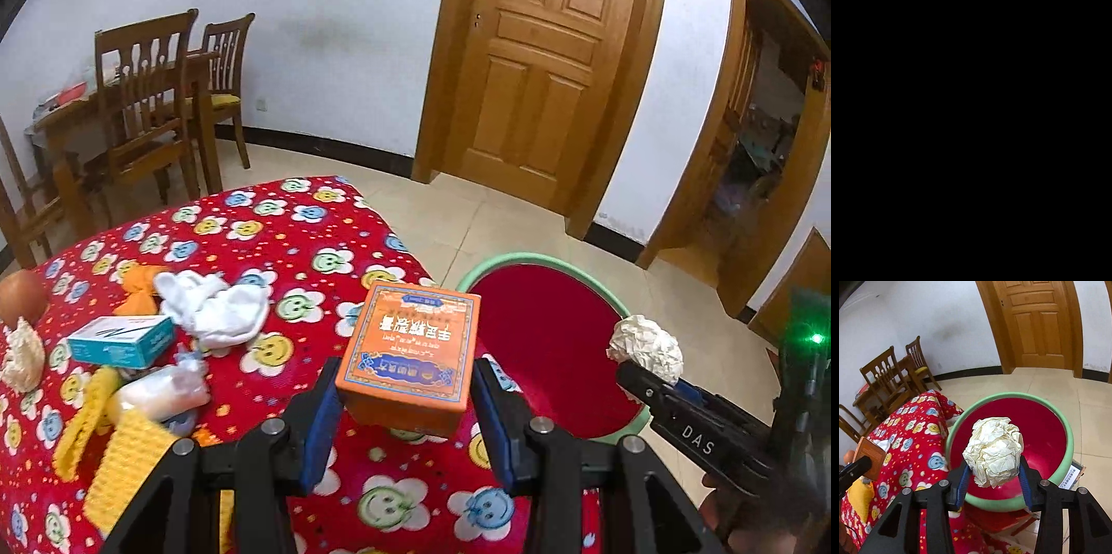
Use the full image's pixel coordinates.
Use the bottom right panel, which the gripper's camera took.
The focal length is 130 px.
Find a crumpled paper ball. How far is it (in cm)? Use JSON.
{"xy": [995, 451], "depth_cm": 9.4}
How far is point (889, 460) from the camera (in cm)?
21.0
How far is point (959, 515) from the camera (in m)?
0.122
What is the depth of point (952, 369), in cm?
188.1
